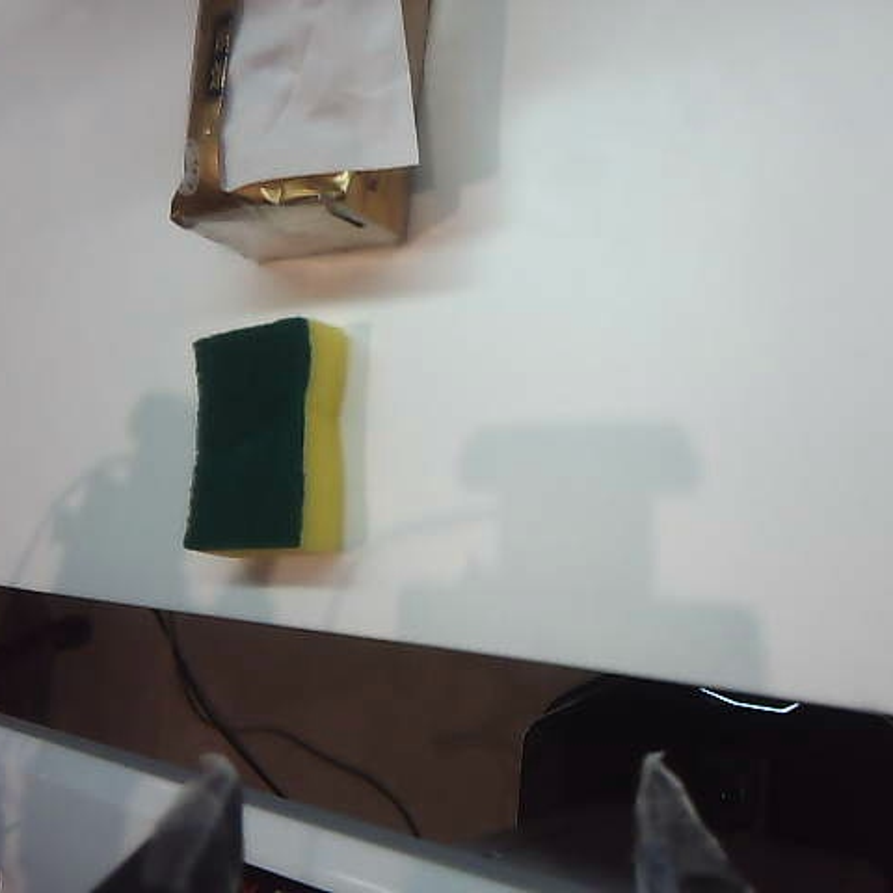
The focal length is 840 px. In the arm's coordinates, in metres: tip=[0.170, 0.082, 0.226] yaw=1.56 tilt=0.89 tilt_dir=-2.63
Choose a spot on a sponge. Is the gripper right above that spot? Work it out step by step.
Sponge: pixel (270, 439)
Going straight down, the gripper lands at: (842, 674)
Error right in the image ≈ -0.228 m
Error up in the image ≈ 0.089 m
Image right, in the arm's axes = (cos(yaw), sin(yaw)) = (cos(1.56), sin(1.56)) = (0.011, 1.000)
Image up, in the arm's axes = (-sin(yaw), cos(yaw)) = (-1.000, 0.011)
Move = error right · image right + error up · image up = -0.228 · (0.011, 1.000) + 0.089 · (-1.000, 0.011) = (-0.092, -0.227) m
Target = tip + move = (0.170, 0.082) + (-0.092, -0.227) = (0.078, -0.145) m
Distance to move = √((-0.092)² + (-0.227)²) = 0.245 m
Lined up (within 0.02 m)? 0.245 ≥ 0.02, so no
